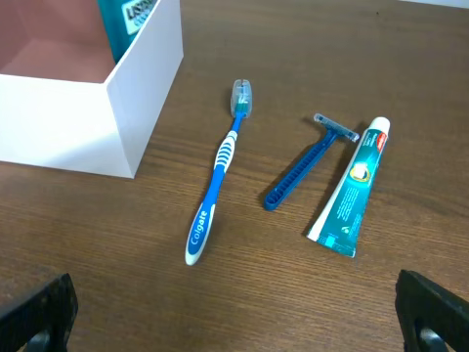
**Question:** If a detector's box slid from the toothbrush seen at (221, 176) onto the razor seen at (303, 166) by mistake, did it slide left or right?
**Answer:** right

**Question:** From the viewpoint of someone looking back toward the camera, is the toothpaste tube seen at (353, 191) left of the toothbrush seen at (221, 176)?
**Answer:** yes

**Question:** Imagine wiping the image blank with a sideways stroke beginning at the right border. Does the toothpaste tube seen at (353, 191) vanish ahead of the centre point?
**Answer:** yes

